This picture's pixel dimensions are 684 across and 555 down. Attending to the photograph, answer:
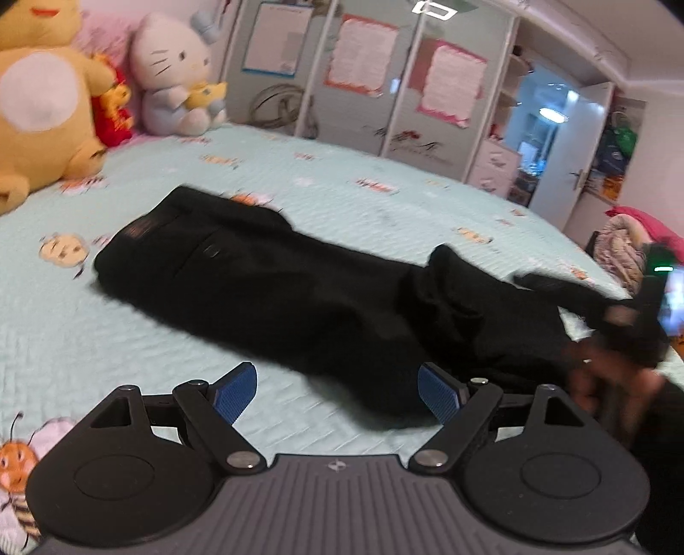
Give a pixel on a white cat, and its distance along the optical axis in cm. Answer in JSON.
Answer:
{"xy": [175, 73], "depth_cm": 85.3}

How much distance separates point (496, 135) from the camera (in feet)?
6.911

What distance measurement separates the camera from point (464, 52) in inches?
67.09

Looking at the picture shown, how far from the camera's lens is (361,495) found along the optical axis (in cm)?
5.0

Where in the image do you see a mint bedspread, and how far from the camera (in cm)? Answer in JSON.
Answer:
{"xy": [107, 333], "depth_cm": 24.3}

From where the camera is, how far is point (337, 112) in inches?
81.39

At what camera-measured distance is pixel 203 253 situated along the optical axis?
321 millimetres

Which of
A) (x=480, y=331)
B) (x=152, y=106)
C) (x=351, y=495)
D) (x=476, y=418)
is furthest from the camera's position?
(x=152, y=106)

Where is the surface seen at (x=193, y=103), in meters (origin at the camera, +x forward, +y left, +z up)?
(0.972, 0.553, 0.717)

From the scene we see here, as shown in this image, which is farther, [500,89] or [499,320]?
[500,89]

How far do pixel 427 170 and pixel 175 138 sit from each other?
1841 mm

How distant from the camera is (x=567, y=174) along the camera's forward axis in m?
2.178

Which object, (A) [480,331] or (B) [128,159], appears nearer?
(A) [480,331]

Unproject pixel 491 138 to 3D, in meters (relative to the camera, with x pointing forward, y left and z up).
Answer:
(2.079, -1.214, 1.199)

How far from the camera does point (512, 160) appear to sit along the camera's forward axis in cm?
209.7

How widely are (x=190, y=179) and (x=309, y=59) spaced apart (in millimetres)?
1882

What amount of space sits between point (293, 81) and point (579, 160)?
2.462 m

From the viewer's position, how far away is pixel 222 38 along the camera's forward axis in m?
1.641

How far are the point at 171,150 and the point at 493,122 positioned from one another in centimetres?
233.4
